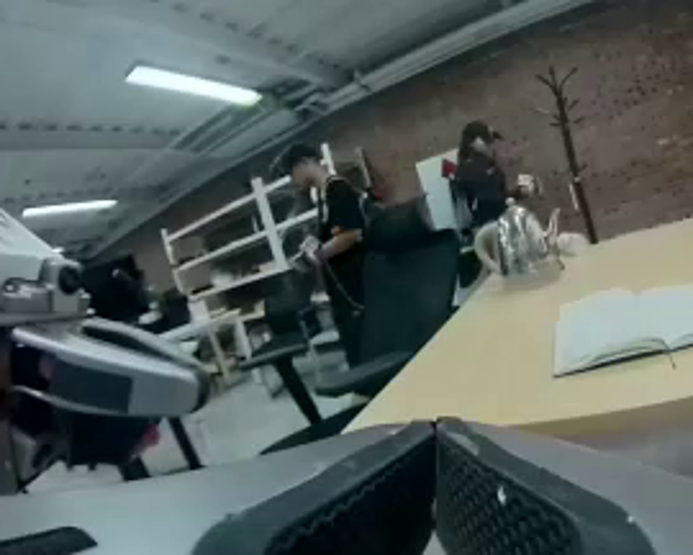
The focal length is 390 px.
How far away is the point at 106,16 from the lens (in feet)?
6.717

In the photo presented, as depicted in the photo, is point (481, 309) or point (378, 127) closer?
point (481, 309)

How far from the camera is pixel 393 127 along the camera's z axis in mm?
3984

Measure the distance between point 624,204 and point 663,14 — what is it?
6.190 feet

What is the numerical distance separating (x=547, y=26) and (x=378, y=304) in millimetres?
3392

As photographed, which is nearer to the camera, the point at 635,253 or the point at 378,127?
the point at 635,253

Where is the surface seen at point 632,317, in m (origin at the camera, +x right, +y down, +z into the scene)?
(0.430, 0.071, 0.489)

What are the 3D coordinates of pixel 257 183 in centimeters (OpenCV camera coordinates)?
(-99.6, -101.5, 424.0)

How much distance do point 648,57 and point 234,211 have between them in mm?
4697

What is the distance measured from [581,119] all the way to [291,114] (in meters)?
3.092

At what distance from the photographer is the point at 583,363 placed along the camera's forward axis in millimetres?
429

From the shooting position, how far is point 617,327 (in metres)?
0.480

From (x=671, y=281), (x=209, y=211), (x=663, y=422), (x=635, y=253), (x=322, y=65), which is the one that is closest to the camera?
(x=663, y=422)

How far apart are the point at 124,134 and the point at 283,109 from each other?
1.817 meters

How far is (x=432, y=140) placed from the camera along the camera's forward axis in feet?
12.429

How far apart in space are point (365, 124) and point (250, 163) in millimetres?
1569

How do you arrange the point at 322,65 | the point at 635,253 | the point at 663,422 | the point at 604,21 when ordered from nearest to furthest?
the point at 663,422
the point at 635,253
the point at 604,21
the point at 322,65

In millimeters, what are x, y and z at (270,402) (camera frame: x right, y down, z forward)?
(-707, 1136, 3558)

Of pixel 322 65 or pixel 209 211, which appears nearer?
pixel 322 65

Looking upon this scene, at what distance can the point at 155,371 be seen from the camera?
0.645 feet

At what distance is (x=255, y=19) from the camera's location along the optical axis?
9.123 feet

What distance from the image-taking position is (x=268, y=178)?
4647mm

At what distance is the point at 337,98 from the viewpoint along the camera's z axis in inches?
157.29
